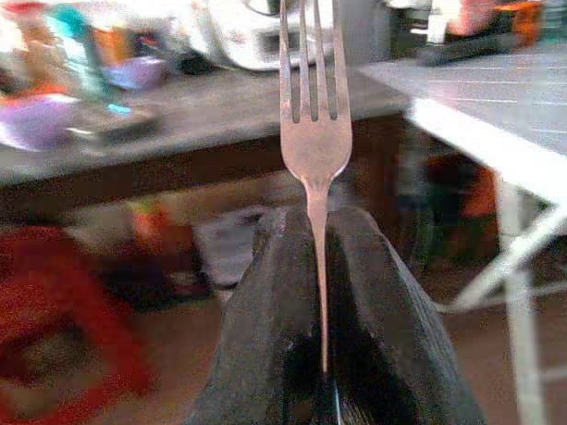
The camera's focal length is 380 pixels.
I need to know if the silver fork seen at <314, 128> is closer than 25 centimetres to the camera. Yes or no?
yes
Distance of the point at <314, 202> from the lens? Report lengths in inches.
4.2 inches or so.
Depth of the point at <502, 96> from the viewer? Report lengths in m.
The depth is 0.483 metres.
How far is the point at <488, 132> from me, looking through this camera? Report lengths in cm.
Estimated at 40.4 centimetres.
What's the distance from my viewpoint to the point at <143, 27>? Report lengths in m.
It's about 1.070 metres away.
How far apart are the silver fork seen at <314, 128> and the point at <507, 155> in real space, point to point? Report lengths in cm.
Best guess: 33.3 centimetres.
